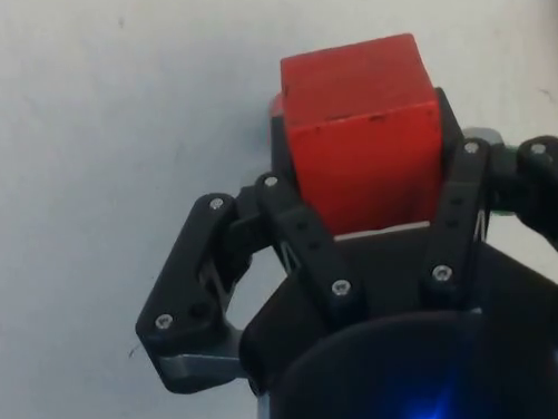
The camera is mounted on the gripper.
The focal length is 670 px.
Estimate how far from the lens point (21,51) is. Give it in mm. Roughly 402 millimetres.
Does point (95,412) sit beyond the 240 millimetres mark from the camera? Yes.
Does the camera see point (238,47) from a shorter distance than point (11,341)? Yes.
Estimate the distance that separates point (254,65) and point (117,354). Give it in mm. Roughly 253 millimetres.
What's the depth of point (117,354) in this frame? Give it in mm. Roughly 520 millimetres.
What is the distance between point (25,222) and point (95,412), measured point to point? Give it in mm. Roughly 182 millimetres.
